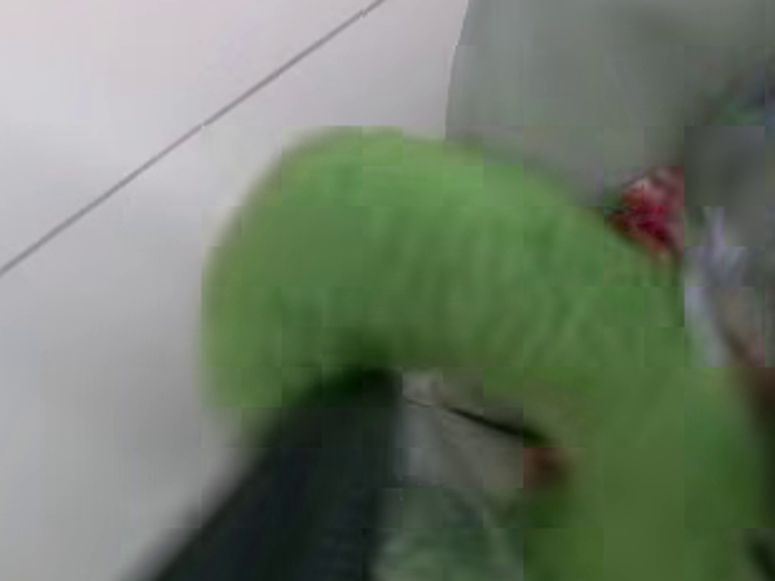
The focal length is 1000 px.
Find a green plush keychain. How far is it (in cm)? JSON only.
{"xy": [386, 250], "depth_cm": 9.2}
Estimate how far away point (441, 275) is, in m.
0.091
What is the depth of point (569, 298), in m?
0.090
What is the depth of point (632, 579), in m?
0.098
